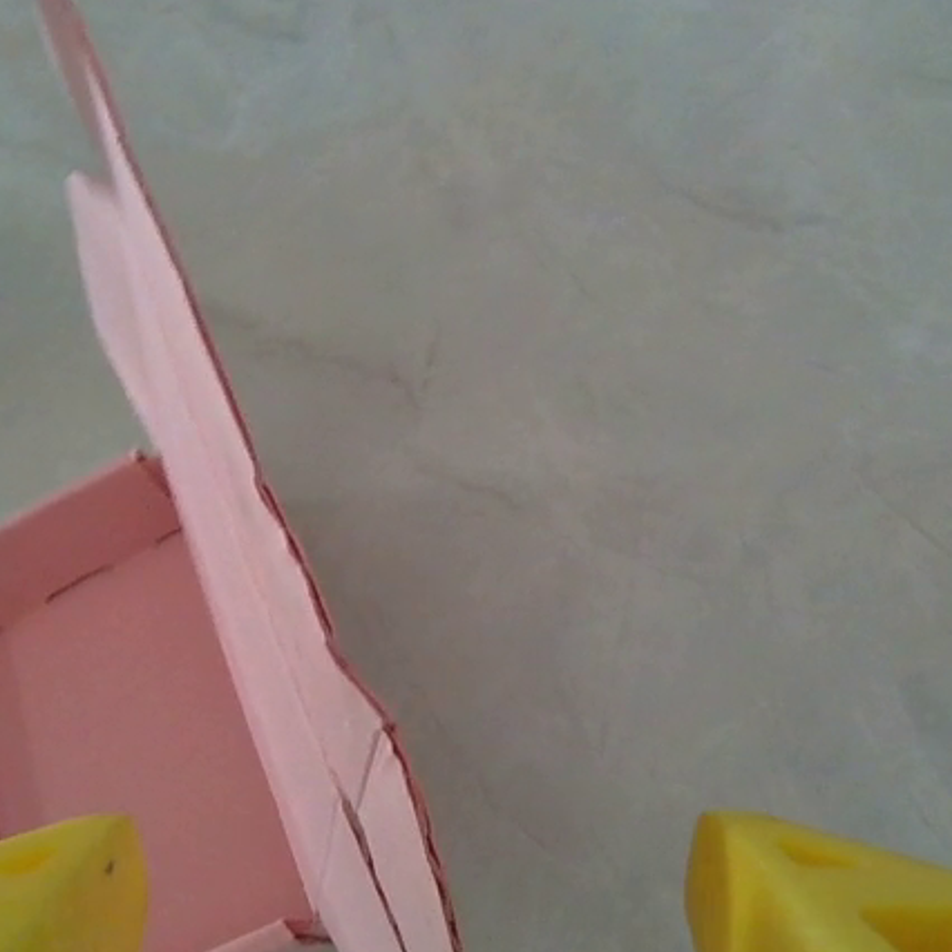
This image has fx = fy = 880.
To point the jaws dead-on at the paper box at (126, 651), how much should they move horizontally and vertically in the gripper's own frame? 9.6 centimeters left and 9.6 centimeters down
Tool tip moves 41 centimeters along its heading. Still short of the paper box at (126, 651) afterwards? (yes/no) no
